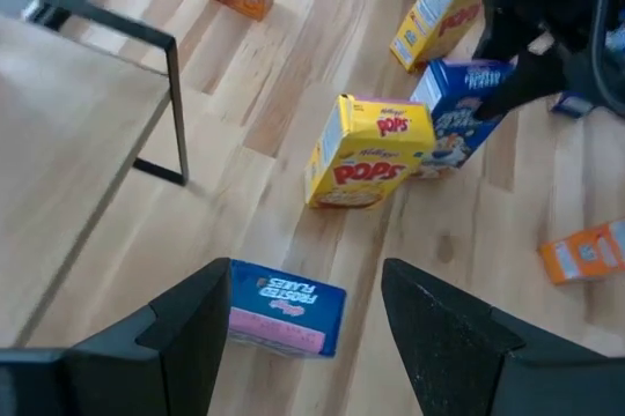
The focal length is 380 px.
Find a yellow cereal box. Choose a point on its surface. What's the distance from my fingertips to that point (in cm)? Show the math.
Where the fingertips would meet: pixel (312, 276), depth ≈ 11.0 cm
Yellow cereal box: pixel (376, 140), depth ≈ 27.4 cm
Forward = object depth − fingertip depth = 27.4 − 11.0 = 16.4 cm
Right of the fingertips ≈ 6.2 cm
Down from the fingertips ≈ -7.1 cm
Total distance = √(forward² + right² + down²) = √(16.4² + 6.2² + (-7.1)²) = 18.9 cm
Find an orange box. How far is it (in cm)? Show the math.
Position in the image: (603, 250)
Edges: (591, 228), (606, 274)
Size in the image = √((606 − 591)² + (274 − 228)²) = 48 px
Real size ≈ 4.3 cm
Distance = focal length × real size ÷ size in the image = 380 × 4.3 ÷ 48 = 34.0 cm
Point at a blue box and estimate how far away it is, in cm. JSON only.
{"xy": [287, 306], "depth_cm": 21.2}
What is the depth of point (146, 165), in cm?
36.5
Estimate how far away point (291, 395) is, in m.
0.311
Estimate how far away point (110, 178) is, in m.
0.202
